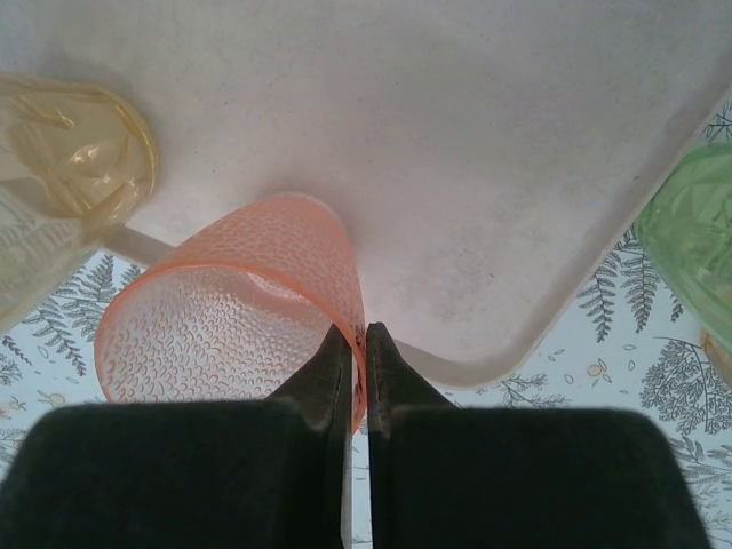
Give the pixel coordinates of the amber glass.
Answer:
[69,172]

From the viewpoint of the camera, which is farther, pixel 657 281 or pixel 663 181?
pixel 657 281

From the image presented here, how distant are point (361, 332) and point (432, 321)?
10.6cm

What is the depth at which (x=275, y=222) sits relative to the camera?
0.143 meters

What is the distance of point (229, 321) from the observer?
0.547 ft

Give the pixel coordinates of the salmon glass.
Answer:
[229,309]

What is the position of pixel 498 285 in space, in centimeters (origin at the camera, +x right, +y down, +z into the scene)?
(6.4, 0.6, 22.0)

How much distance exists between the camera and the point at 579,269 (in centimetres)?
21.4

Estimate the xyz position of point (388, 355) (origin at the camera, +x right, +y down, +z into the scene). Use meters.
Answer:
(0.005, 0.020, 0.109)

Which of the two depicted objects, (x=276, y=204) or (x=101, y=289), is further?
(x=101, y=289)

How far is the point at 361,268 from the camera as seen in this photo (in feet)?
0.717

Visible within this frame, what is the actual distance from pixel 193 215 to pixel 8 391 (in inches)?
6.70

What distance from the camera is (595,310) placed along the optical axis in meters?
0.229

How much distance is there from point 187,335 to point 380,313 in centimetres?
10.4

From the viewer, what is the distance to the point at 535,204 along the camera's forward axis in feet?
0.666

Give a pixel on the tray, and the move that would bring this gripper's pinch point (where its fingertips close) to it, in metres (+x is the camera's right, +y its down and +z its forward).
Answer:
(458, 137), offset (0.040, -0.077, 0.043)

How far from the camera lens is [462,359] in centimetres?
24.0

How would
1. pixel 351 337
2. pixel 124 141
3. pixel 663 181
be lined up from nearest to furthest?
pixel 351 337, pixel 124 141, pixel 663 181

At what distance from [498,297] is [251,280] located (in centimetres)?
12.0

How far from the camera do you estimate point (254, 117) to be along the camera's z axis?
190 mm
